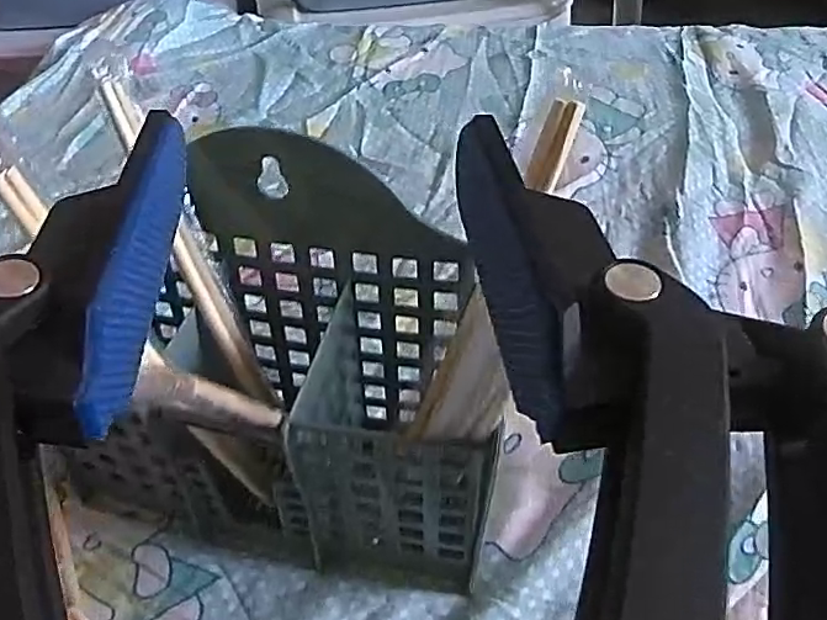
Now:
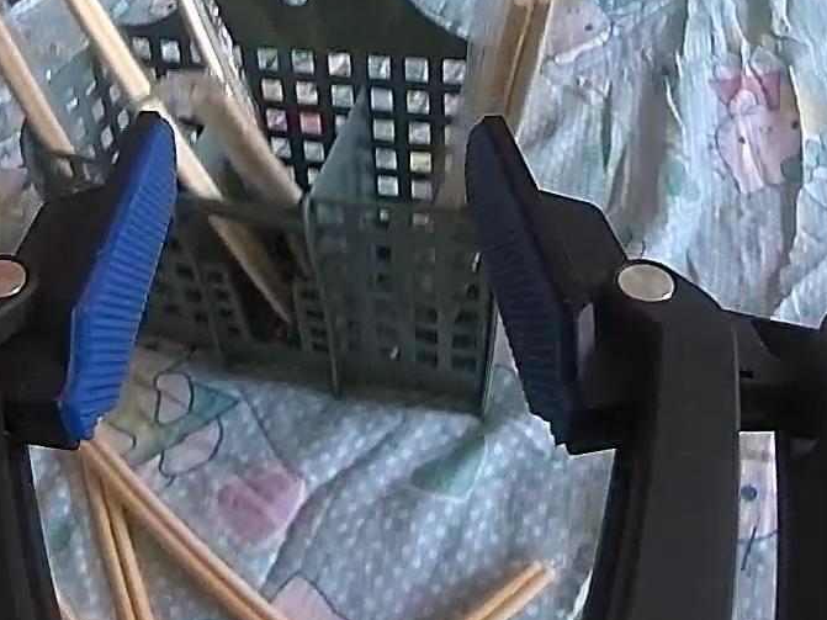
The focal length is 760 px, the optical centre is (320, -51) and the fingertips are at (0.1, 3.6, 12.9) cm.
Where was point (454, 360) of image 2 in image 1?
[440, 540]
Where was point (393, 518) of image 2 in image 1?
out of view
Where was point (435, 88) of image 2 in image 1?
[425, 285]
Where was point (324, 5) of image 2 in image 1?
[305, 201]
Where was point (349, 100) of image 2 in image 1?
[333, 293]
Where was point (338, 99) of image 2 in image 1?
[321, 290]
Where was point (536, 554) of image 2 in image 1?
out of view
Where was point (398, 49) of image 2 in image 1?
[385, 248]
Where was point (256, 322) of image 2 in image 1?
[235, 504]
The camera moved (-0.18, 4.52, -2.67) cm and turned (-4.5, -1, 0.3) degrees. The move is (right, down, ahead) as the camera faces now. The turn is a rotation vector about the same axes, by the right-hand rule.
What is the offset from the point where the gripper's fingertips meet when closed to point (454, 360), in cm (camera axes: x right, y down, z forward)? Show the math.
Same point in image 1: (440, 540)
Lens distortion: too large to triangulate
Depth by eye ~ 24.3 cm
Right of the camera ~ 4.8 cm
Down from the camera ~ 14.9 cm
From the fingertips = (right, down, depth) - fingertips = (4.8, 14.9, 24.3) - (0.1, 3.6, 12.9) = (4.7, 11.3, 11.4) cm
Between the fingers? no
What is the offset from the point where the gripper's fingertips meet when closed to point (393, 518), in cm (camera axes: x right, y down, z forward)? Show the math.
Same point in image 1: out of view, so can't triangulate
Depth by eye ~ 20.6 cm
Right of the camera ~ 2.5 cm
Down from the camera ~ 19.6 cm
From the fingertips = (right, down, depth) - fingertips = (2.5, 19.6, 20.6) - (0.1, 3.6, 12.9) = (2.4, 16.0, 7.7) cm
Between the fingers? no
